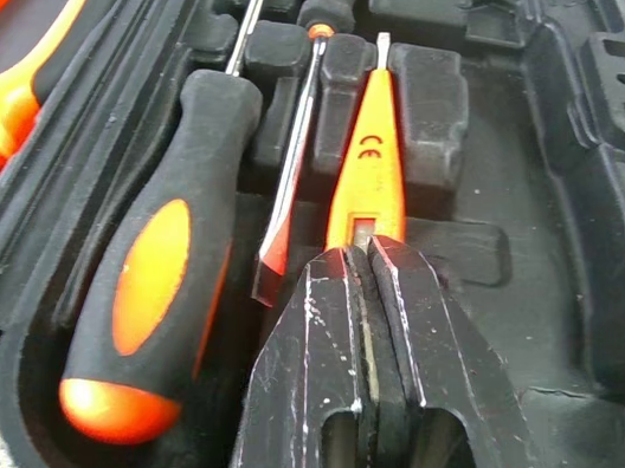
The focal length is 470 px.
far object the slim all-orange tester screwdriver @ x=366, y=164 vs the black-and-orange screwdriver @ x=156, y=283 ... The slim all-orange tester screwdriver.
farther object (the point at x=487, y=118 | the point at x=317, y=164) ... The point at x=487, y=118.
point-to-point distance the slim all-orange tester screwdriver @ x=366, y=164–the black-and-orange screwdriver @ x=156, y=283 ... 5.8 cm.
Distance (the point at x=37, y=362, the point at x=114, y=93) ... 6.6 cm.
